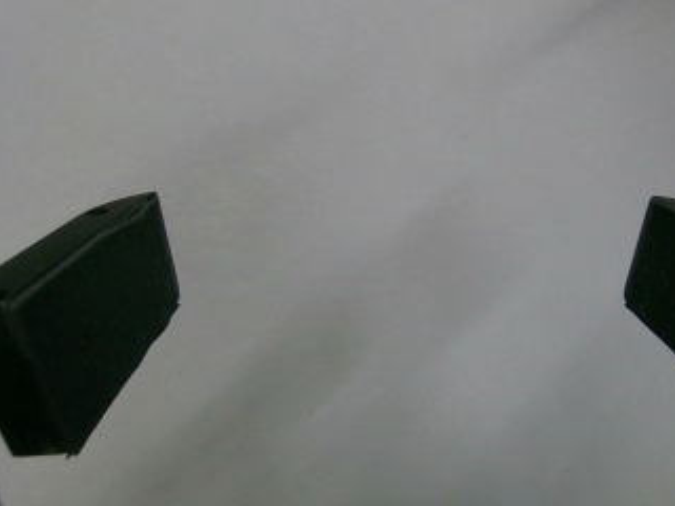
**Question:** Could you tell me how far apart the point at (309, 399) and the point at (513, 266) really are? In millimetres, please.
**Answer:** 86 millimetres

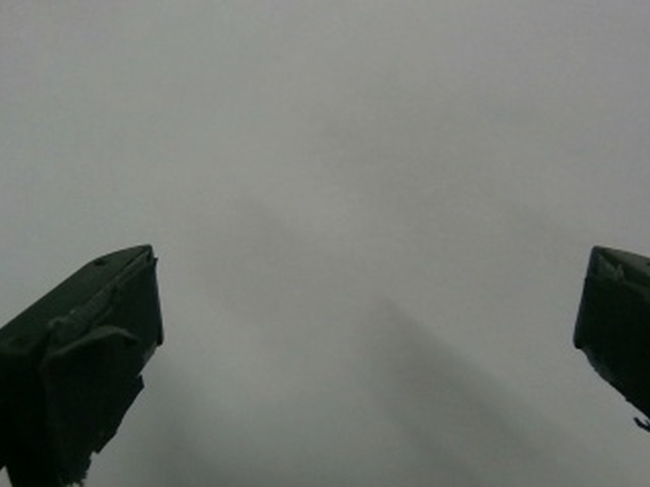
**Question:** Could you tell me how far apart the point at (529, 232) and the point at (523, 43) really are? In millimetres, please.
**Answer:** 92 millimetres

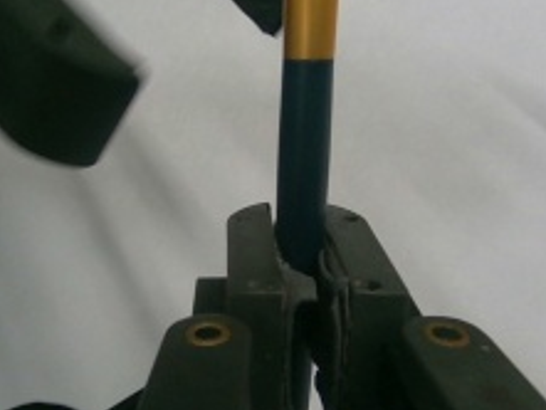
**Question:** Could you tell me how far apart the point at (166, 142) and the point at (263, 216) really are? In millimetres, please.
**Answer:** 154 millimetres

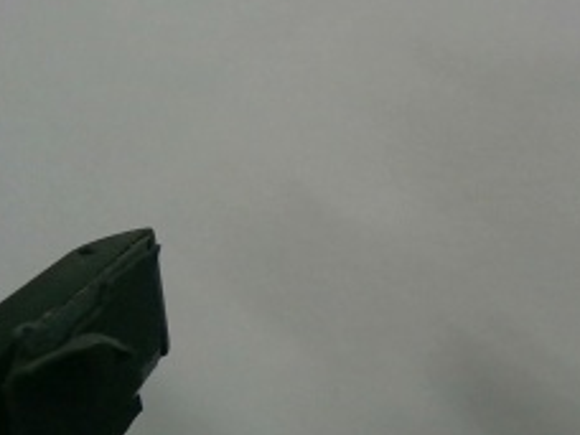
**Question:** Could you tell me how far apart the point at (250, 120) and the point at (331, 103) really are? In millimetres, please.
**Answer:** 30 millimetres

